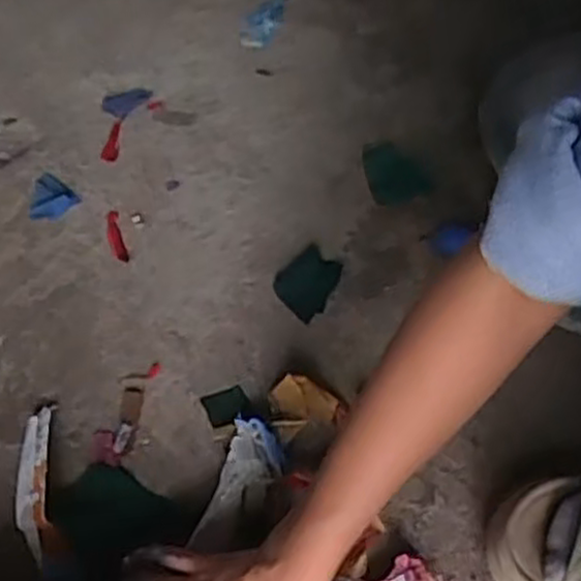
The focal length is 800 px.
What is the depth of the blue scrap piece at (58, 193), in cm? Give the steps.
Opposite edges: (31, 198), (81, 199)
Real size ≈ 4.8 cm
Size in pixels = √((81 − 31)² + (199 − 198)²) = 50 px
Distance from the camera = focal length × real size / size in pixels = 800 × 4.8 / 50 = 76.8 cm
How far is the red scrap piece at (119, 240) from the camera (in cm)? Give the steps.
Opposite edges: (110, 210), (124, 263)
Real size ≈ 5.0 cm
Size in pixels = √((124 − 110)² + (263 − 210)²) = 55 px
Distance from the camera = focal length × real size / size in pixels = 800 × 5.0 / 55 = 72.7 cm
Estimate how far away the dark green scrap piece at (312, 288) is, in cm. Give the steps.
Opposite edges: (289, 310), (338, 260)
Real size ≈ 6.1 cm
Size in pixels = √((338 − 289)² + (310 − 260)²) = 70 px
Distance from the camera = focal length × real size / size in pixels = 800 × 6.1 / 70 = 69.7 cm
